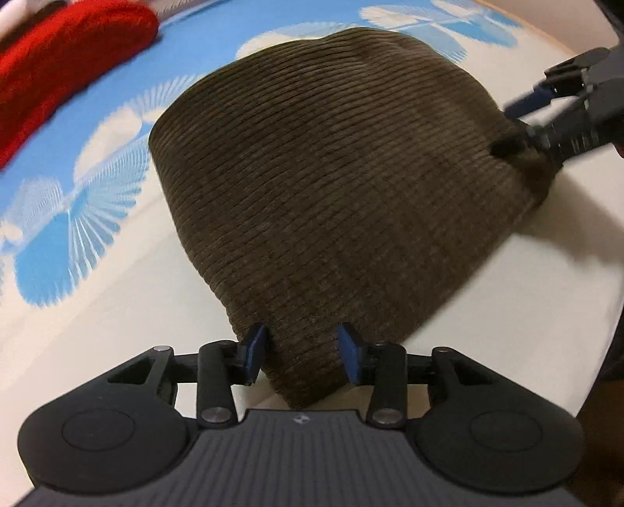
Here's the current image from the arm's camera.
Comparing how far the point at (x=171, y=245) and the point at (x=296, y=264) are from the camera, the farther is the point at (x=171, y=245).
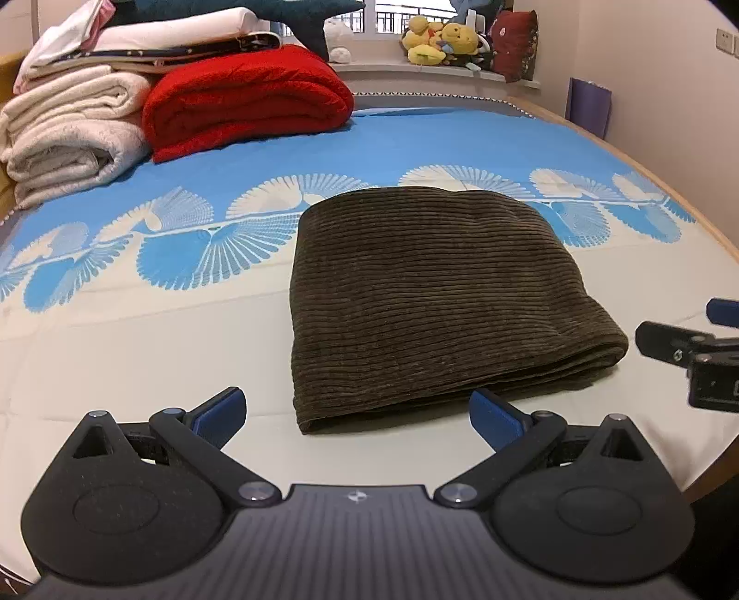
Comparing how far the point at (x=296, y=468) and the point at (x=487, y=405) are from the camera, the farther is the point at (x=296, y=468).
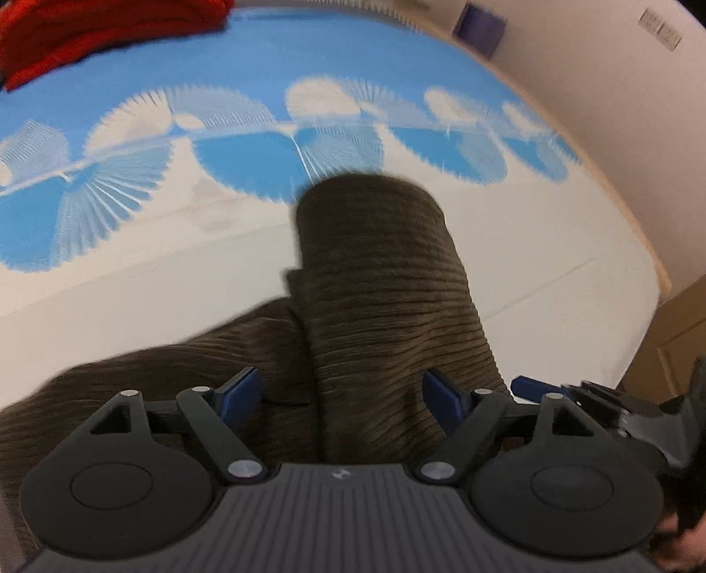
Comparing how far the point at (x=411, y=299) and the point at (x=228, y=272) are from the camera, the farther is the point at (x=228, y=272).
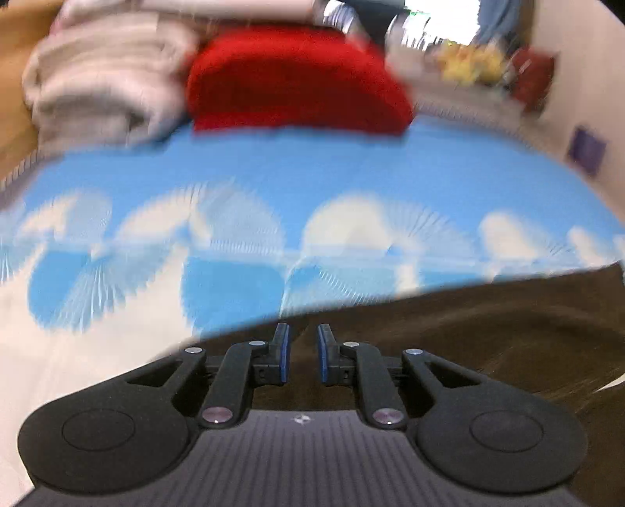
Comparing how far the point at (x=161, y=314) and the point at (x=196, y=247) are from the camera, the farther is the point at (x=196, y=247).
